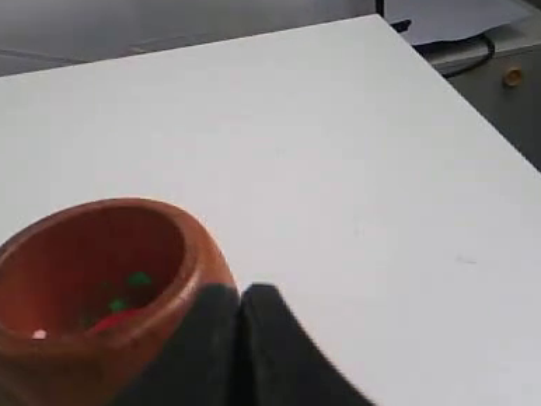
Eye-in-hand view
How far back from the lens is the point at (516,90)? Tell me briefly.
Close to 1020 mm.

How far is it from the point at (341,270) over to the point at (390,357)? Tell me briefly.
Best guess: 70 mm.

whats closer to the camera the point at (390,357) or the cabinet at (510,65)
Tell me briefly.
The point at (390,357), it seems.

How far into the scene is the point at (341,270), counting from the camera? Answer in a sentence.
It's roughly 405 mm from the lens.

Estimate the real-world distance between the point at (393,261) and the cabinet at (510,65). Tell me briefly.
681 mm

